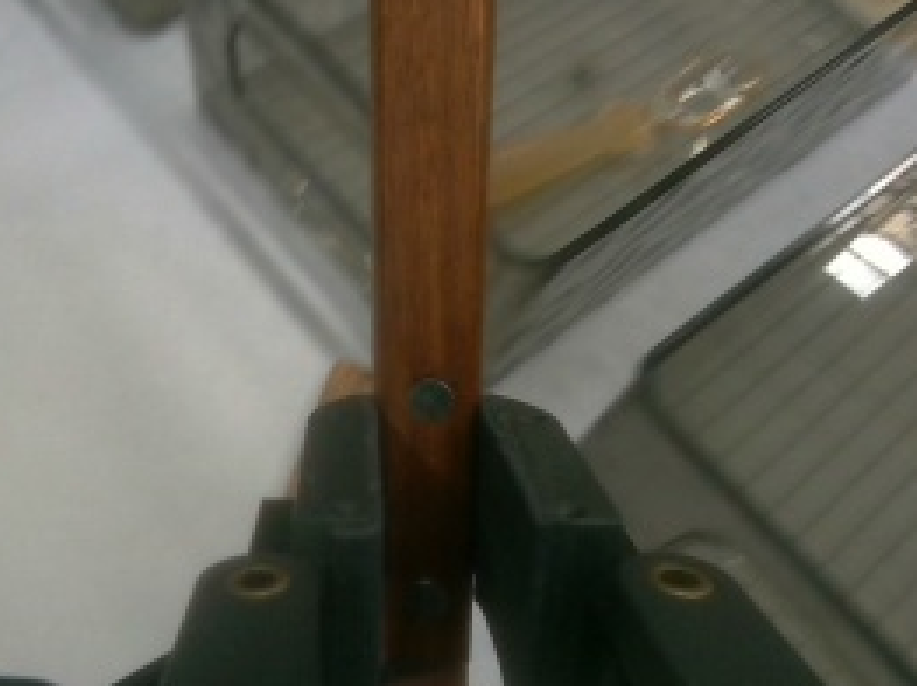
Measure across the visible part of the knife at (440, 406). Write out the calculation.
Actual size ~ 1.1 cm
Opposite edges: (379, 406), (477, 406)
Size in the image = 477 - 379 = 98 px
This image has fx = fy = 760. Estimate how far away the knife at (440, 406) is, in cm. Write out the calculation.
Depth = focal length * actual size / size in the image = 760 * 1.1 / 98 = 8.5 cm
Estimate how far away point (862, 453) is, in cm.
23.9
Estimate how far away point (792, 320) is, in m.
0.256
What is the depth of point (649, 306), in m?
0.257
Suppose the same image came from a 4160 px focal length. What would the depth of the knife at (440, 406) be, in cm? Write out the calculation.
Depth = focal length * actual size / size in the image = 4160 * 1.1 / 98 = 46.7 cm
